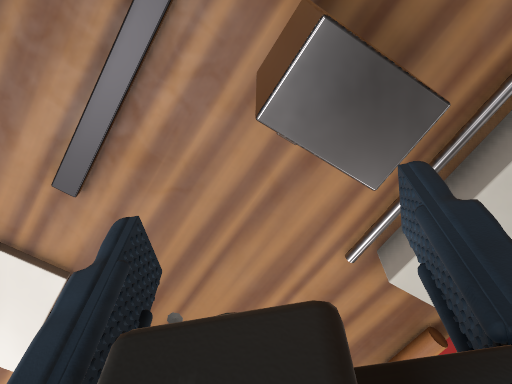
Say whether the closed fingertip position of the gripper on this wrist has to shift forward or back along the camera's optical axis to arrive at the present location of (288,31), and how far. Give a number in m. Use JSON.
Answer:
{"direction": "forward", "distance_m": 0.100}

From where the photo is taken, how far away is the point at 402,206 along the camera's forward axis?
0.150 m

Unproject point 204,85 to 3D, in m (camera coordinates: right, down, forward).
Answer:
(-0.044, -0.090, 0.355)

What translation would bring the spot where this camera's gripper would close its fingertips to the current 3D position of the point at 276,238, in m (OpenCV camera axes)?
(0.015, 0.037, 0.274)

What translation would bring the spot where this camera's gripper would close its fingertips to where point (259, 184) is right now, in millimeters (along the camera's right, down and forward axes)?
(-2, -18, 243)

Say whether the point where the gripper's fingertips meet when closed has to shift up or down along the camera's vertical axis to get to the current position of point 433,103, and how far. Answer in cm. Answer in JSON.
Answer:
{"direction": "up", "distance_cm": 5.5}

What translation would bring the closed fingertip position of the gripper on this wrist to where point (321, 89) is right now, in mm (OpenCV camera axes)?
(26, -61, 47)

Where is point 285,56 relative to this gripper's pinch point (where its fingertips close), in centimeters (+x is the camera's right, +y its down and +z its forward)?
(1.0, -8.3, 6.4)

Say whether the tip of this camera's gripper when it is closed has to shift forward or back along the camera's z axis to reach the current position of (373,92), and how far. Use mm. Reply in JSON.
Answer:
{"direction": "forward", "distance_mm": 48}

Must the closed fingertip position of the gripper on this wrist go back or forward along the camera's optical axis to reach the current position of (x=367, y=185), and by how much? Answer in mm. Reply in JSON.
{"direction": "forward", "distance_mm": 73}

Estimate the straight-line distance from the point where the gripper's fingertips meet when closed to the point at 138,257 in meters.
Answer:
0.050

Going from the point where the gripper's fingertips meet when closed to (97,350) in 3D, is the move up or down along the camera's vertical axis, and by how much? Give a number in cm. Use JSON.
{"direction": "down", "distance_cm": 3.1}

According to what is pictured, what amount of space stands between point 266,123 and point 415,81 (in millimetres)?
75

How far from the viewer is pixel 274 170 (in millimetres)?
393

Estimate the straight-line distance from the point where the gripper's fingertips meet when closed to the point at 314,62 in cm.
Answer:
8.6

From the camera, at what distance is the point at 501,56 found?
342mm

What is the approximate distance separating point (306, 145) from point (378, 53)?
56 mm

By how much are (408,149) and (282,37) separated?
0.110 metres

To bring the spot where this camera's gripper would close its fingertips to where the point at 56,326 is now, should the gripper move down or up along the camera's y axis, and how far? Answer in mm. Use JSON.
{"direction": "down", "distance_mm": 24}

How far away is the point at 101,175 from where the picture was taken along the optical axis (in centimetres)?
39.7
